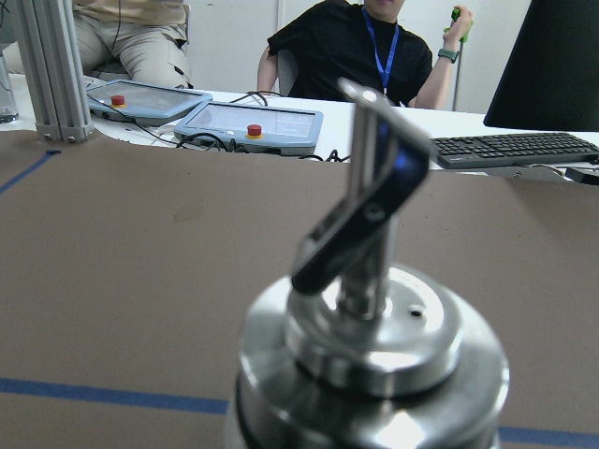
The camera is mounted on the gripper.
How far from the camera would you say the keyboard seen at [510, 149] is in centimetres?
95.4 centimeters.

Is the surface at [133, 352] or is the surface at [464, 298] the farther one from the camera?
The surface at [464, 298].

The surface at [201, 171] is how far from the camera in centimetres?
55.2 centimeters.

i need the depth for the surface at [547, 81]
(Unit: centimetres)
64.7 centimeters.

